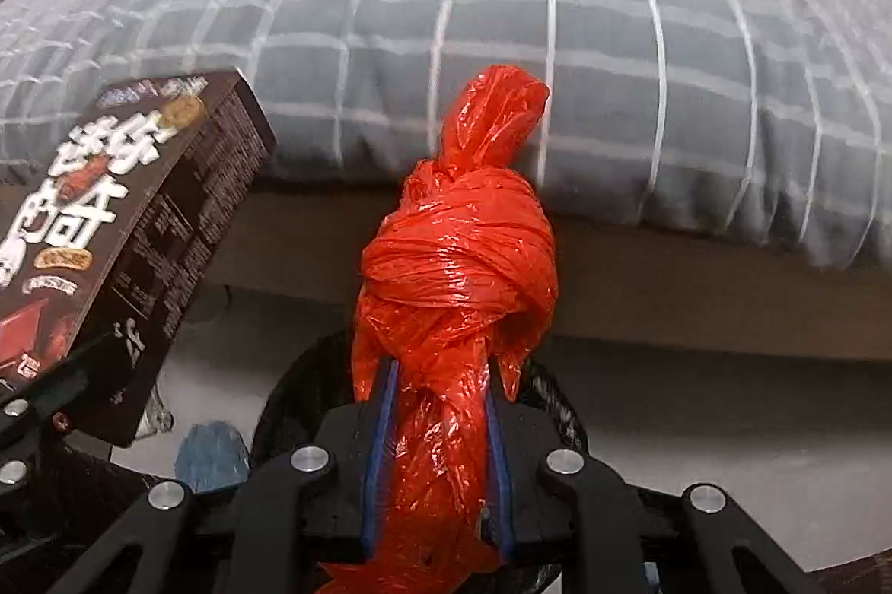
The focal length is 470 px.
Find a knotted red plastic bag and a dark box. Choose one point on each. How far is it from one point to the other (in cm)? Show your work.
Knotted red plastic bag: pixel (457, 271), depth ≈ 11.8 cm
Dark box: pixel (110, 243), depth ≈ 12.2 cm
Difference across the image ≈ 10.9 cm
Depth difference = 12.2 - 11.8 = 0.4 cm
Straight-line distance = √(difference across the image² + depth difference²) = √(10.9² + 0.4²) = 10.9 cm
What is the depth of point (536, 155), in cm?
19.5
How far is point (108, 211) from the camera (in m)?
0.130
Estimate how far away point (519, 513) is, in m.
0.066
